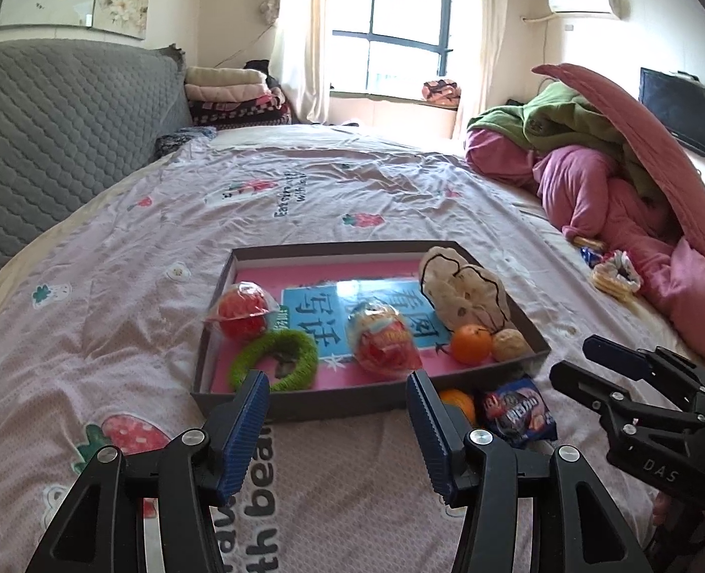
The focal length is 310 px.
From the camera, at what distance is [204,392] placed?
0.206m

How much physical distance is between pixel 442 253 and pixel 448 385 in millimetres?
143

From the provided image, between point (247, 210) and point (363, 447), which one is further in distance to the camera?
point (247, 210)

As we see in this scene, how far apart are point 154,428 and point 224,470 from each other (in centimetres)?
17.6

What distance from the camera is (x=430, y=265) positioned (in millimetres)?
307

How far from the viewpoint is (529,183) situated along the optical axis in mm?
840

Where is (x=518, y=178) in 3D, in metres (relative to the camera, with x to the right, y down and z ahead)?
(0.538, -0.352, 0.854)

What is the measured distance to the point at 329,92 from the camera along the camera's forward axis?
7.684ft

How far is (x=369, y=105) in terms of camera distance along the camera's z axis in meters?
2.568

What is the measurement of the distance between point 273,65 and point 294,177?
220.8 centimetres

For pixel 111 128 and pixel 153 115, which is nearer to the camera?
pixel 111 128

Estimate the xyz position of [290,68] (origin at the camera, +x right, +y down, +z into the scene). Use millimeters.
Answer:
(-500, -1834, 2087)

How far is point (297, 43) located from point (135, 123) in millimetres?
1836

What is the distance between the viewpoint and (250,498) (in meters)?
0.160

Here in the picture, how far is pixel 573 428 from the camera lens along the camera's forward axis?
204 mm

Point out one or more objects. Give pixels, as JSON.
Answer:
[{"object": "window", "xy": [395, 28]}]

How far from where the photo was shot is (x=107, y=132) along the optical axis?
27.41 inches

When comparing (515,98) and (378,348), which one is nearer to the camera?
(378,348)
